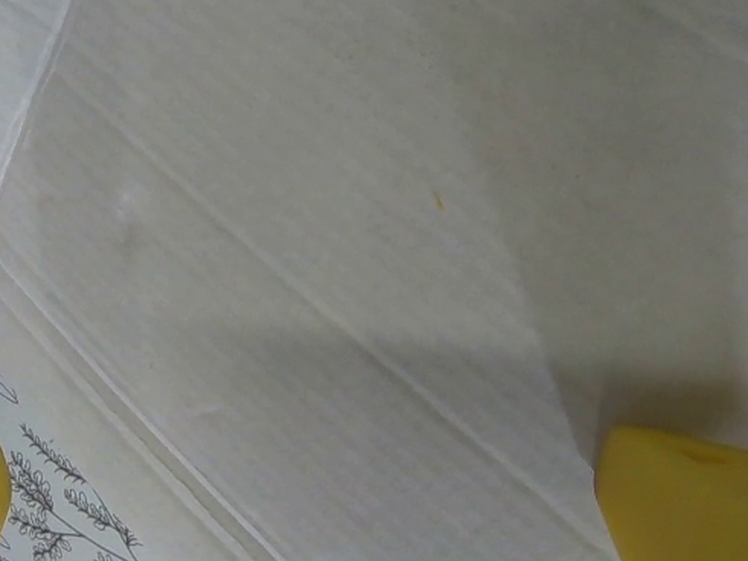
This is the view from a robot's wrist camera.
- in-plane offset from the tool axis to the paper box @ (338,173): Right: 7 mm; up: 35 mm.
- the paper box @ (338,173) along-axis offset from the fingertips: 36 mm.
